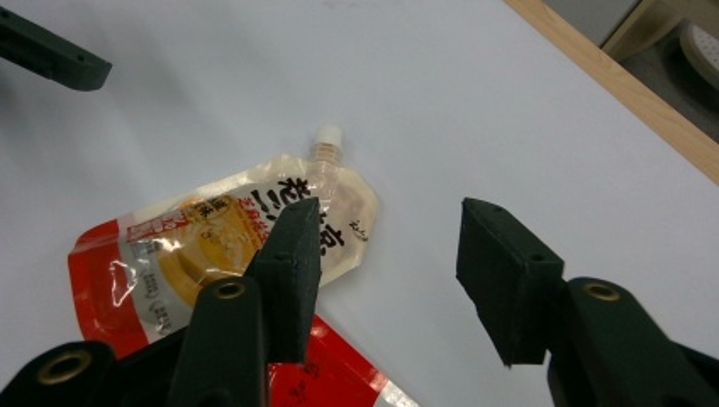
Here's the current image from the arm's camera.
Along the camera's viewing axis, the point at (657, 278) is 24.7 cm out.
Along the camera's viewing axis, the point at (129, 321) is 16.4 cm out.
Along the camera's viewing axis, the point at (338, 360) is 18.1 cm out.
Along the camera's viewing axis, the point at (589, 239) is 25.4 cm out.
